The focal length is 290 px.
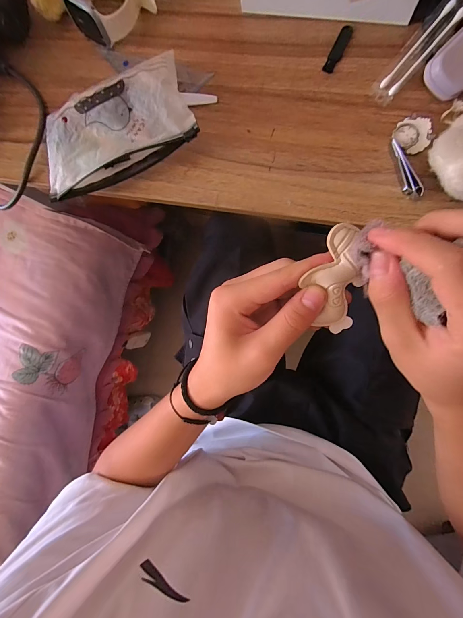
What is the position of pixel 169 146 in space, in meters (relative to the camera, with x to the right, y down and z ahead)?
(-0.061, -0.160, 0.284)

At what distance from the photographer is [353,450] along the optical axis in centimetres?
41.5

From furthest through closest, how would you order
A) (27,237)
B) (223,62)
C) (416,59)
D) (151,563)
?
(27,237), (223,62), (416,59), (151,563)

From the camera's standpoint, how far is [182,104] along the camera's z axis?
276 millimetres

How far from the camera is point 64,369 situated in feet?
1.931

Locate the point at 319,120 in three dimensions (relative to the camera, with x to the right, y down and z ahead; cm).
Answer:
(8.5, -18.3, 28.0)

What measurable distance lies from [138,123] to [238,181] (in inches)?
4.40

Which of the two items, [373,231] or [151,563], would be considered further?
[151,563]

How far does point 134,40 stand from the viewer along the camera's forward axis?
0.314 m

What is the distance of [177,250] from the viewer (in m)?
1.099

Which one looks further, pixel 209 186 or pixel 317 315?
pixel 209 186

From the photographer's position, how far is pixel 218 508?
11.52 inches

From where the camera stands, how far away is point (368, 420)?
0.414 metres

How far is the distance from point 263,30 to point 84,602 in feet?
1.652

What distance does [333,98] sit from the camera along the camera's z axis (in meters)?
0.280

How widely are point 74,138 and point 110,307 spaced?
16.08 inches

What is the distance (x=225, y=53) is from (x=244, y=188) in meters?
0.148

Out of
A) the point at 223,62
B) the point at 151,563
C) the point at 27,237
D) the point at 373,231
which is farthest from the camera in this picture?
the point at 27,237

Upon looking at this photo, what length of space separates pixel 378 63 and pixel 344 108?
0.051 m

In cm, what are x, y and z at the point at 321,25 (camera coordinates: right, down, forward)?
(8.9, -28.0, 28.5)

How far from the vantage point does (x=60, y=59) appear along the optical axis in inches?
12.92

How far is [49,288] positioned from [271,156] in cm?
46.5

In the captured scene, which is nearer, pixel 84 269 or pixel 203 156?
pixel 203 156
